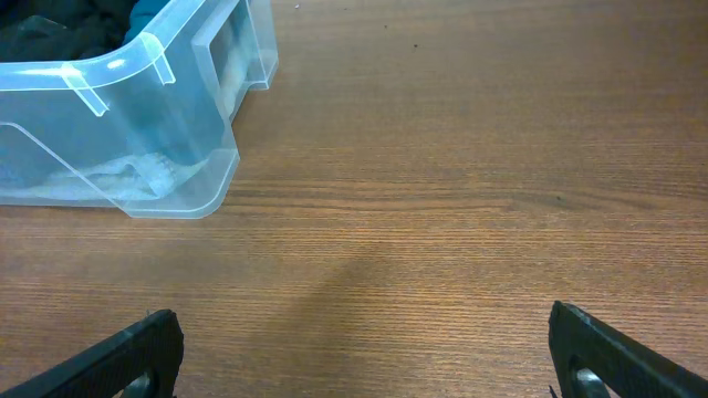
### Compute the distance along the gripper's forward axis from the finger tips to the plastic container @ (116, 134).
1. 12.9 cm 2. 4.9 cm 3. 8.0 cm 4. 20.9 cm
1

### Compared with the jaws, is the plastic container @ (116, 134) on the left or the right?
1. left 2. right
1

